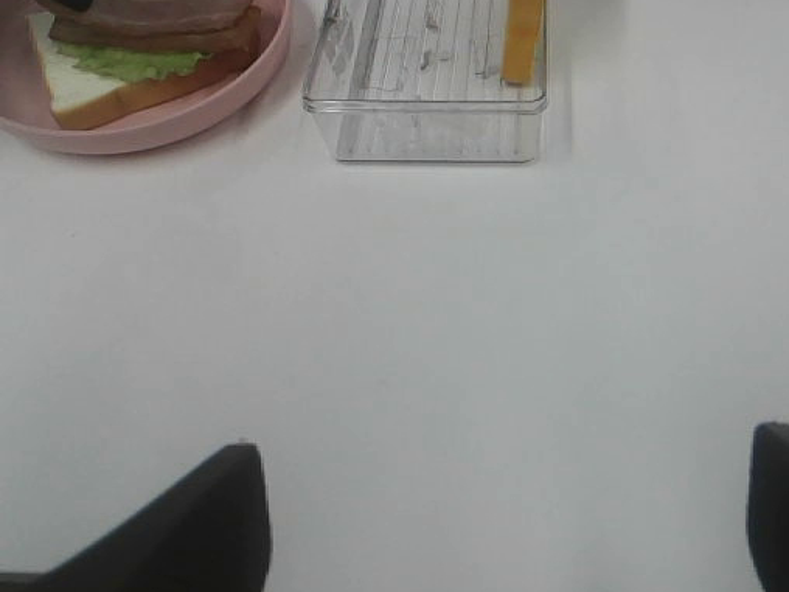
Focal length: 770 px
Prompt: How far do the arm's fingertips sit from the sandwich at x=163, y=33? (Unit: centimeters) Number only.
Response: 43.3

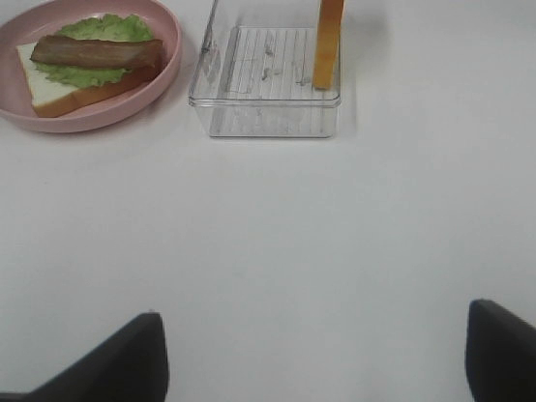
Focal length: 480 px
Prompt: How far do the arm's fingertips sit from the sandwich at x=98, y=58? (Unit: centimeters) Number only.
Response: 43.4

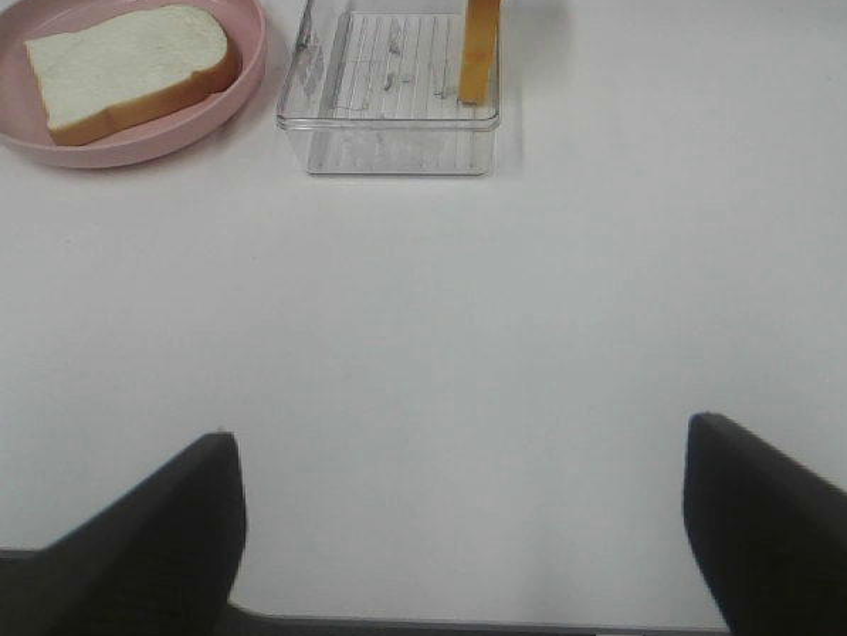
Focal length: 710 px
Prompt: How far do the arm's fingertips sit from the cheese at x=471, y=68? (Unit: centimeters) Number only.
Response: 37.8

